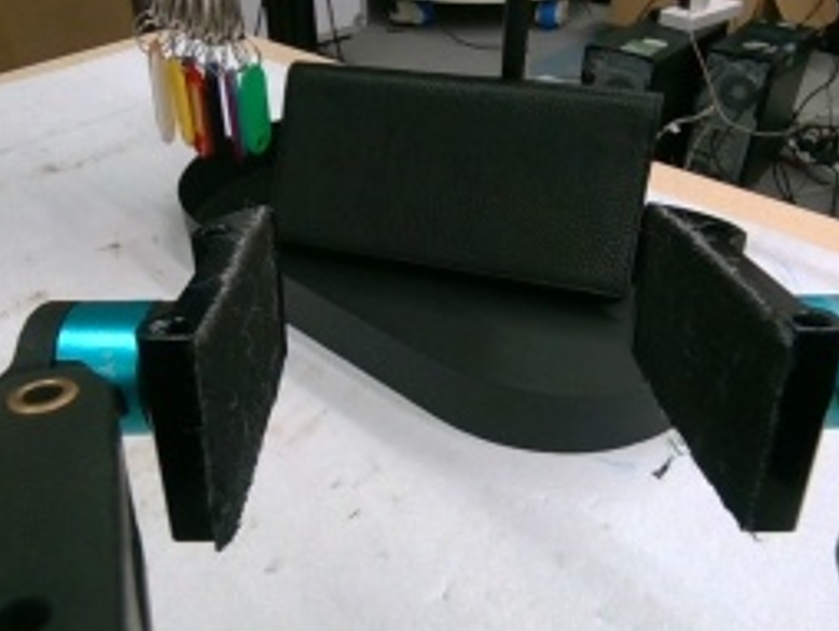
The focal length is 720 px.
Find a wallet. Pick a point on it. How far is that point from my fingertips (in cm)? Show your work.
Where the fingertips would meet: at (459, 341), depth ≈ 11.2 cm
Wallet: at (474, 176), depth ≈ 34.4 cm
Ahead = object depth − fingertip depth = 34.4 − 11.2 = 23.2 cm
Right of the fingertips ≈ 2.5 cm
Down from the fingertips ≈ -6.5 cm
Distance = √(ahead² + right² + down²) = √(23.2² + 2.5² + (-6.5)²) = 24.2 cm
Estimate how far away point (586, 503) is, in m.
0.249
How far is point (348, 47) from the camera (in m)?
2.688
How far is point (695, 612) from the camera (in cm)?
21.6
